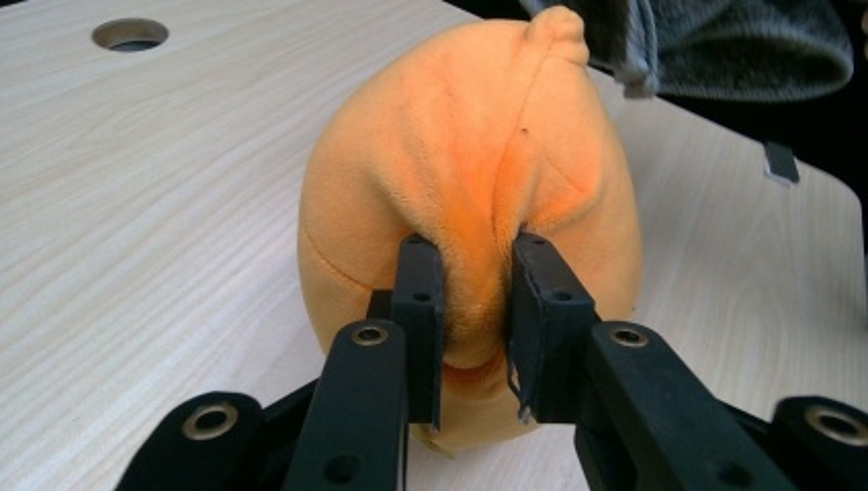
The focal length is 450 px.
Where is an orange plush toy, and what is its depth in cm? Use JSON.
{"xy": [467, 154], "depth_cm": 9.6}
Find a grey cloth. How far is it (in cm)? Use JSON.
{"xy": [725, 50], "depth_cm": 18.8}
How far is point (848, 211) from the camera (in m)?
0.328
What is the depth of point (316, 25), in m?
0.376
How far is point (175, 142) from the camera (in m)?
0.265
